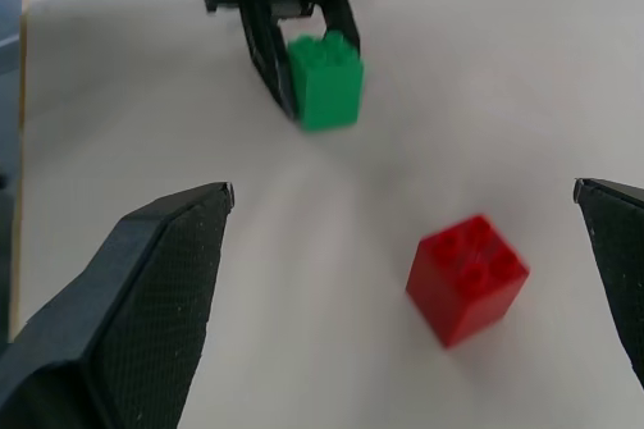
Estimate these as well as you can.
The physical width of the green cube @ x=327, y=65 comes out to 1.4 inches.
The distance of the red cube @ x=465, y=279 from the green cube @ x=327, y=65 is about 5.0 inches.
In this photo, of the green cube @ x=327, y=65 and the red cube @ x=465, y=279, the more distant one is the green cube.
